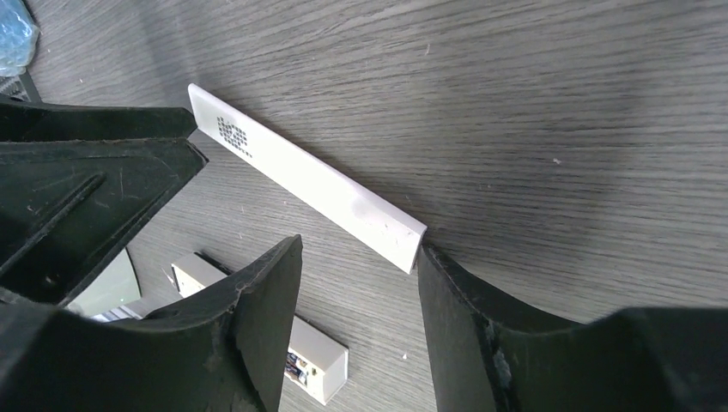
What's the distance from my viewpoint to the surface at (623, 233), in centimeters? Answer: Close to 10.6cm.
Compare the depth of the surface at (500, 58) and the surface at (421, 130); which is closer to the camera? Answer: The surface at (500, 58) is nearer the lens.
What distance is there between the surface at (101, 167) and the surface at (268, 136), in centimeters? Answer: Roughly 6.9cm in a straight line.
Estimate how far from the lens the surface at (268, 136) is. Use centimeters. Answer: It's 18.0cm away.
